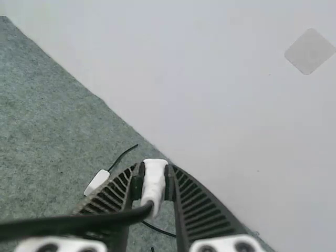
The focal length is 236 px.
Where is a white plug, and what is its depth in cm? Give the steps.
Position in the image: (154, 181)
Endpoints: (142, 187), (165, 188)
Size in pixels = √((165 − 142)² + (188 − 187)²) = 23 px
Physical size ≈ 1.1 cm
Distance = focal length × physical size ÷ size in pixels = 236 × 1.1 ÷ 23 = 11.3 cm
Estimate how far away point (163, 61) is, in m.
0.50
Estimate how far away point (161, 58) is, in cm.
50.5
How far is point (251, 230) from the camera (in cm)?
55.3
